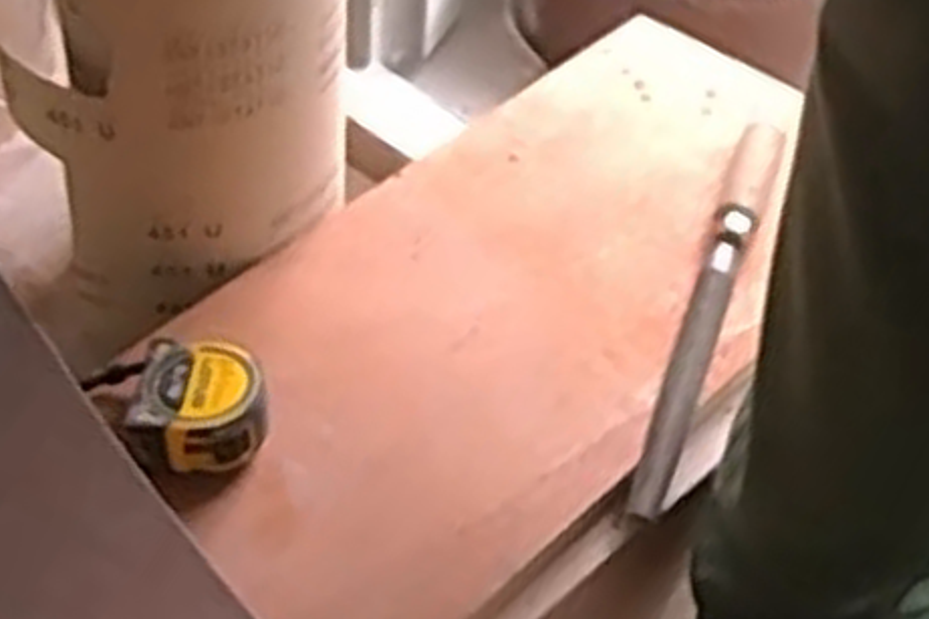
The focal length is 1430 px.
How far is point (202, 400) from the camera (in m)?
0.699
